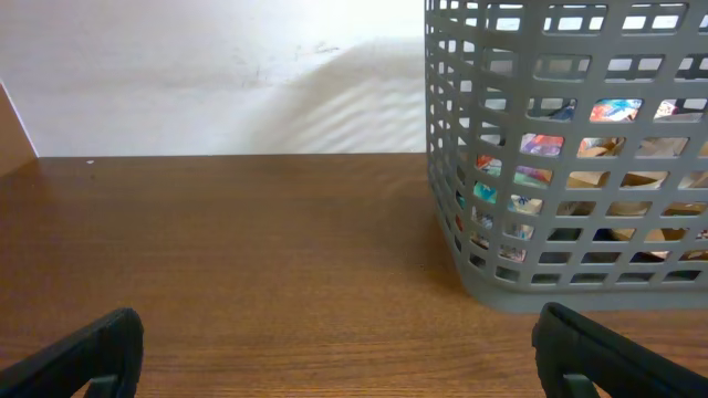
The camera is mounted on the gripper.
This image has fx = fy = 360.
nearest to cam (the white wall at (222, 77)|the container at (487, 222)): The container
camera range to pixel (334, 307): 32.2 centimeters
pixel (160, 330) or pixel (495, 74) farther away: Pixel (160, 330)
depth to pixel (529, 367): 26.8 centimeters
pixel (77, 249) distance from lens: 40.0 centimeters
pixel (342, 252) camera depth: 38.9 centimeters
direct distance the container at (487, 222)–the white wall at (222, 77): 47.2 centimeters
